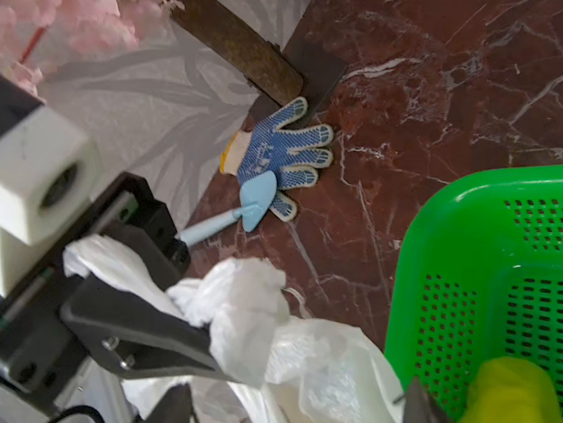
### Depth-wise, point <454, 178> or point <208, 63>: which comes first? Answer in JSON.
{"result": "point <454, 178>"}

### Depth-wise, point <143, 76> or point <439, 175>: which comes first? Answer in JSON.
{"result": "point <439, 175>"}

### Depth-wise, point <474, 360> or point <3, 195>: which comes first? Answer in JSON.
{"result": "point <3, 195>"}

### please estimate depth for point <12, 124>
I need it in centimetres. Answer in JSON.
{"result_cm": 12.5}

### Between point <474, 360> and point <454, 178>, how far is it (centimetres)? Answer in JSON.
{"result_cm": 15.9}

### how far apart point <208, 63> and point <439, 175>
I need it in centimetres. Answer in JSON.
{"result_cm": 45.2}

